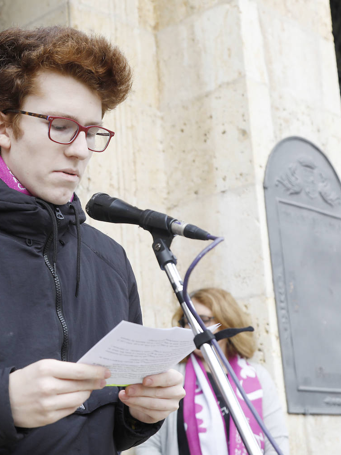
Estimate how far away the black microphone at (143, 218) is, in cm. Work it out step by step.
Edge pixels: (90, 198), (214, 239)
Physical size parallel to the image plane ≈ 29.3 cm
Apparent size = √((214 − 90)² + (239 − 198)²) = 131 px
Focal length ≈ 720 px
Distance from the camera = focal length × physical size / apparent size = 720 × 29.3 / 131 = 161.0 cm
